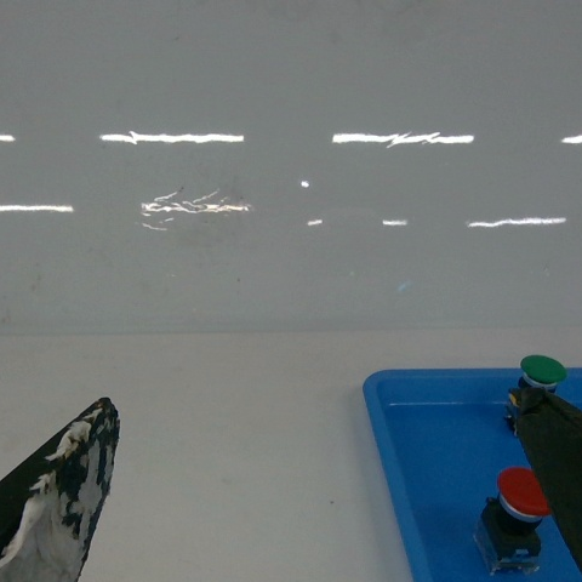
Euclidean distance, fingertips → the green button at (542,371) (inches)? 16.1
